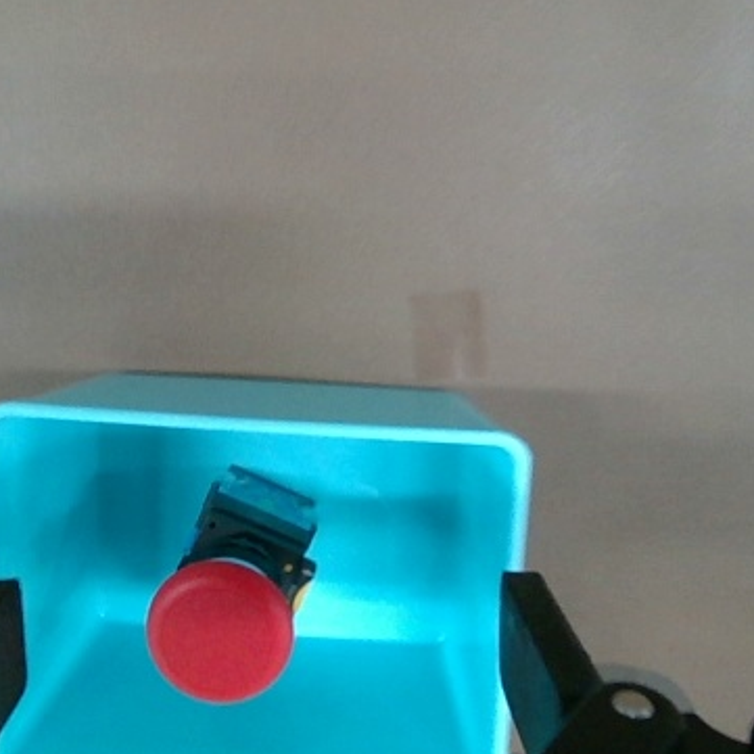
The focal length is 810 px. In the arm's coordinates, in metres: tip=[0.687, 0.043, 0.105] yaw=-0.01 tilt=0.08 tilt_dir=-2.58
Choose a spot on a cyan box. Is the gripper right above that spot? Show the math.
Cyan box: at (249, 404)
Spot straight below the gripper: (311, 421)
Offset right in the image ≈ -0.015 m
Offset up in the image ≈ 0.018 m
Image right, in the arm's axes = (cos(yaw), sin(yaw)) = (cos(-0.01), sin(-0.01)) = (1.000, -0.010)
Image up, in the arm's axes = (-sin(yaw), cos(yaw)) = (0.010, 1.000)
Move = offset right × image right + offset up × image up = -0.015 × (1.000, -0.010) + 0.018 × (0.010, 1.000) = (-0.015, 0.018) m
Goal = tip + move = (0.687, 0.043) + (-0.015, 0.018) = (0.672, 0.061) m
Length of the move = √((-0.015)² + 0.018²) = 0.023 m
Lined up (within 0.02 m)? 0.023 ≥ 0.02, so no
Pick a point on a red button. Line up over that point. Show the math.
Red button: at (218, 631)
Spot straight below the gripper: (311, 421)
Offset right in the image ≈ -0.020 m
Offset up in the image ≈ -0.034 m
Image right, in the arm's axes = (cos(yaw), sin(yaw)) = (cos(-0.01), sin(-0.01)) = (1.000, -0.010)
Image up, in the arm's axes = (-sin(yaw), cos(yaw)) = (0.010, 1.000)
Move = offset right × image right + offset up × image up = -0.020 × (1.000, -0.010) + (-0.034) × (0.010, 1.000) = (-0.020, -0.034) m
Goal = tip + move = (0.687, 0.043) + (-0.020, -0.034) = (0.667, 0.009) m
Length of the move = √((-0.020)² + (-0.034)²) = 0.039 m
Lined up to begin with (within 0.02 m)? 0.039 ≥ 0.02, so no
